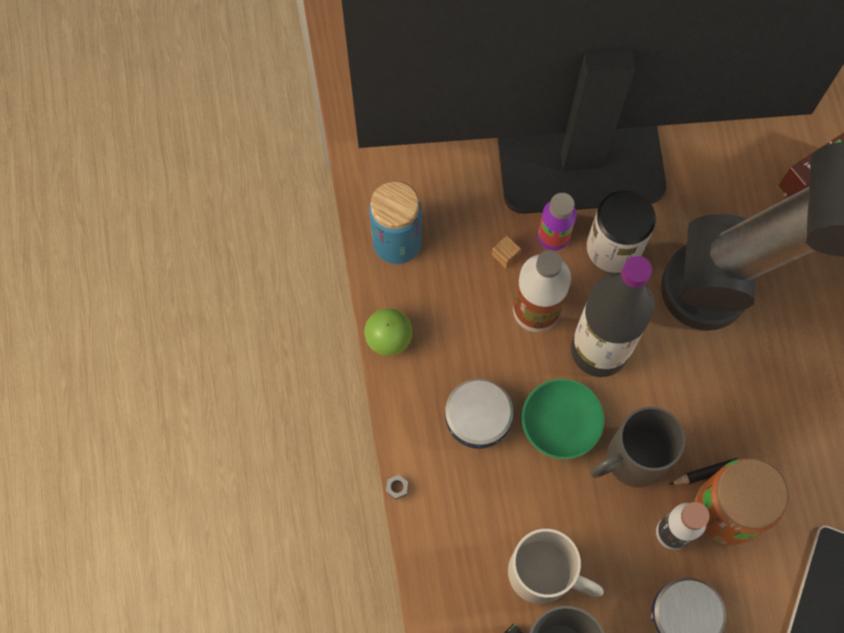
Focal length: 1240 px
| the mug at (547, 567) camera distance (feet) | 5 |
| the bottle at (682, 525) depth (from camera) (feet) | 5 |
| the marker at (700, 473) camera depth (feet) | 5 |
